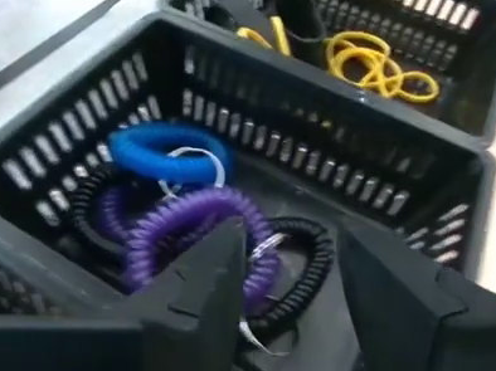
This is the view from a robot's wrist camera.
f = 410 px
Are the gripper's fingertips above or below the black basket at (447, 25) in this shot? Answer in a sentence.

In the shot, the gripper's fingertips are below the black basket at (447, 25).

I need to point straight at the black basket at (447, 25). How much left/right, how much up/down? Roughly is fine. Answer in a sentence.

Aligning the claw with the black basket at (447, 25) in the tool frame takes 0.10 m right and 0.05 m up.

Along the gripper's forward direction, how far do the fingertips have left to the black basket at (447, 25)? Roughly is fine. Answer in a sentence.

Along the tool axis, the black basket at (447, 25) sits beyond the tool tip by 0.16 m.

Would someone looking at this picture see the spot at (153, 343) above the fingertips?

No.

